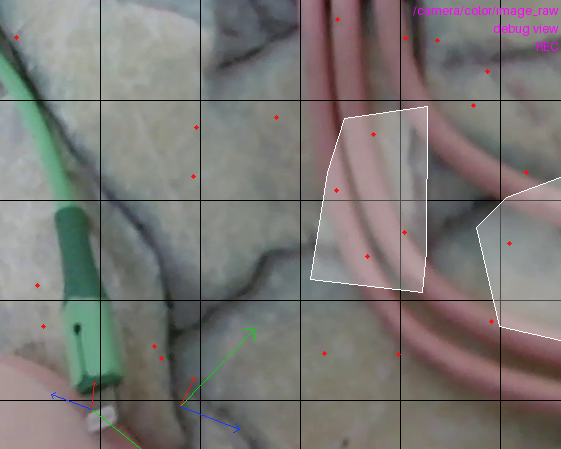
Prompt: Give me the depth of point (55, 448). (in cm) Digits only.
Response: 9.5

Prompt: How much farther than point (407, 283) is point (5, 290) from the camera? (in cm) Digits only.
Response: 5.0

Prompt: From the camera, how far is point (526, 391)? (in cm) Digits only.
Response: 7.5

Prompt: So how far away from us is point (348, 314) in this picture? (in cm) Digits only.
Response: 8.9

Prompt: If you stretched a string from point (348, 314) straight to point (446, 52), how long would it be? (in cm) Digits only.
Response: 3.5

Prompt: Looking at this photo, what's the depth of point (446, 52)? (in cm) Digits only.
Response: 7.9

